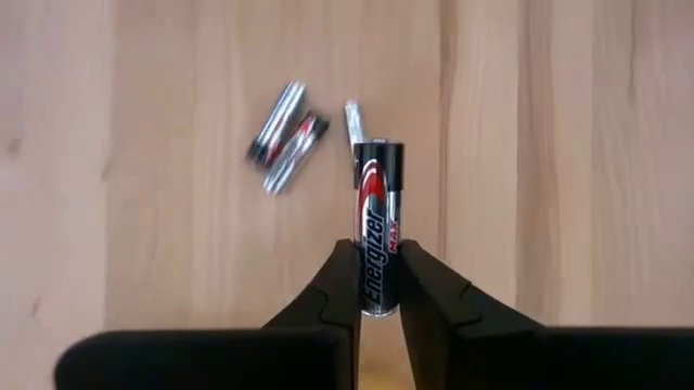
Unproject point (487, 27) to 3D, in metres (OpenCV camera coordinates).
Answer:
(0.079, -0.098, 0.199)

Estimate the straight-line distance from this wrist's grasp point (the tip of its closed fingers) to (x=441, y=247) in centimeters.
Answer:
9.8

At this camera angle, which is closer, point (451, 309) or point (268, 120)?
point (451, 309)

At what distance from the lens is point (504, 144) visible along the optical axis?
19.9 cm

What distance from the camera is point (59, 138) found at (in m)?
0.187

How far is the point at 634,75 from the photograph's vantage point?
20.3 centimetres

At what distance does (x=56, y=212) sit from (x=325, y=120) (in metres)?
0.153

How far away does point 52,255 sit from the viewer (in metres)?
0.187

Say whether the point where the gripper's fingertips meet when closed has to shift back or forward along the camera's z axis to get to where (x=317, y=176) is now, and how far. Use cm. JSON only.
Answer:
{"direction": "forward", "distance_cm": 8.4}

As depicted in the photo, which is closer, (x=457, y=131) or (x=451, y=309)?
(x=451, y=309)

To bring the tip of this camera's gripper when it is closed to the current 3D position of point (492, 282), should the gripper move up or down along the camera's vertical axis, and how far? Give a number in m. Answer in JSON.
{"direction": "down", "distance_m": 0.029}

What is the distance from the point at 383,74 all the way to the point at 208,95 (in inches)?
3.81

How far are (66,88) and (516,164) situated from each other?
251 millimetres

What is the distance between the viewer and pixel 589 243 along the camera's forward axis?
0.202 metres

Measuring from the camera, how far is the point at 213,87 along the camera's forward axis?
19.1 centimetres

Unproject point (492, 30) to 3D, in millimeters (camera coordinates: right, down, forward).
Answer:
(82, -96, 199)

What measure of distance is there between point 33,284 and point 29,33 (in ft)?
0.442

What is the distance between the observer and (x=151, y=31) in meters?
0.190

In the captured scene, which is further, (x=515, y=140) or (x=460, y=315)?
(x=515, y=140)

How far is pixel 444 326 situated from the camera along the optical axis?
6.6 cm

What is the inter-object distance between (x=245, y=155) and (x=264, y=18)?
0.250 ft

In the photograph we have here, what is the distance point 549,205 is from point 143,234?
0.746ft

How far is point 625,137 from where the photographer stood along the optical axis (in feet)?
0.666

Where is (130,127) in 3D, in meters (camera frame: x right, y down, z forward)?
(-0.119, -0.039, 0.189)

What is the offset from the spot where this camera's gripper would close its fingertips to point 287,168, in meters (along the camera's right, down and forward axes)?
(-0.043, -0.035, 0.075)
